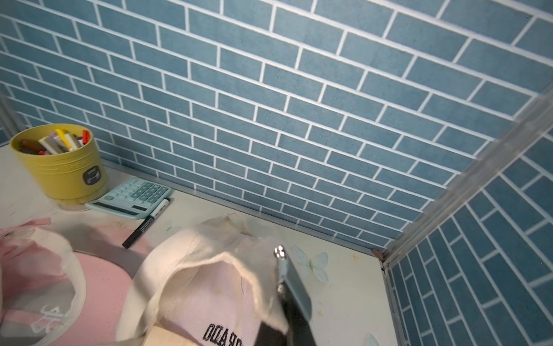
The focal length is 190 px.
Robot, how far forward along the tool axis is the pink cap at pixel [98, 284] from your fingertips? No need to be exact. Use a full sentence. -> Along where the gripper points, the separation between its tips and the pink cap at pixel [98, 284] is 17 centimeters.
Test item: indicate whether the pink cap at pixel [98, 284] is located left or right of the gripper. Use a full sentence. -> From the hand's current position, the pink cap at pixel [98, 284] is to the left.
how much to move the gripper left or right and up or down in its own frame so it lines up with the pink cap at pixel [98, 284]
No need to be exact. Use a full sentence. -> The alignment correction needed for the pink cap at pixel [98, 284] in the tool frame is 33 centimeters to the left and 23 centimeters down.
